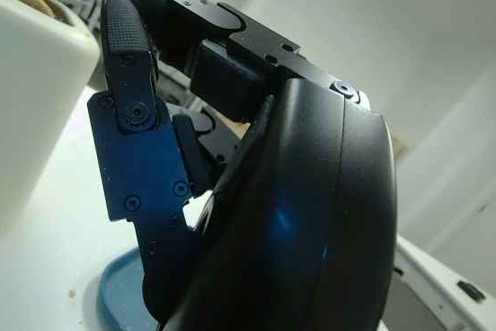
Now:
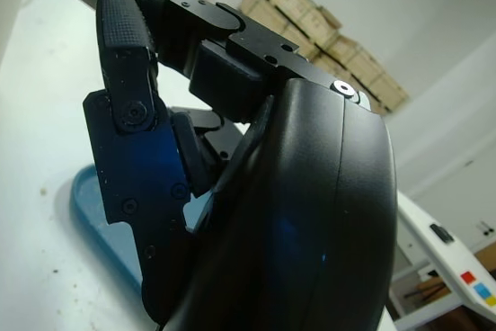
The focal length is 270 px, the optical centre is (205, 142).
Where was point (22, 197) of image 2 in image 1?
[53, 303]
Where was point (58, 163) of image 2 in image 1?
[85, 260]
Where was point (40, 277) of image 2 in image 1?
out of view
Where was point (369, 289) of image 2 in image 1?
on the gripper
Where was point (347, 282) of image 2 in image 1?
on the gripper
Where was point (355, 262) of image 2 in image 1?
on the gripper
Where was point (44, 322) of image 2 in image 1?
out of view
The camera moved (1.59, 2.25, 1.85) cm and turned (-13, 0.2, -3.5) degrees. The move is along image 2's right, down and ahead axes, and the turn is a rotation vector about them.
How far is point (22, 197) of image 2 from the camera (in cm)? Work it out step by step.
In image 1: (53, 303)
Lens distortion: small
Corrected for the turn = (53, 303) rotated by (13, -0.2, 3.5) degrees = (59, 221)
Parallax in x = 59 − 22 = 37 px
Pixels from centre = 59 − 205 = -146 px
Depth = (focal length × move right − pixels from centre × move ahead) ÷ parallax = (270 × 1.59 − (-146) × 1.85) ÷ 37 = (429.3 − (-270.1)) ÷ 37 = 699.4 ÷ 37 = 18.9 cm
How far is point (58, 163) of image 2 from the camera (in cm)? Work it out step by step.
In image 1: (85, 260)
Lens distortion: small
Corrected for the turn = (85, 260) rotated by (13, -0.2, 3.5) degrees = (87, 186)
Parallax in x = 87 − 58 = 29 px
Pixels from centre = 87 − 205 = -118 px
Depth = (focal length × move right − pixels from centre × move ahead) ÷ parallax = (270 × 1.59 − (-118) × 1.85) ÷ 29 = (429.3 − (-218.3)) ÷ 29 = 647.6 ÷ 29 = 22.3 cm
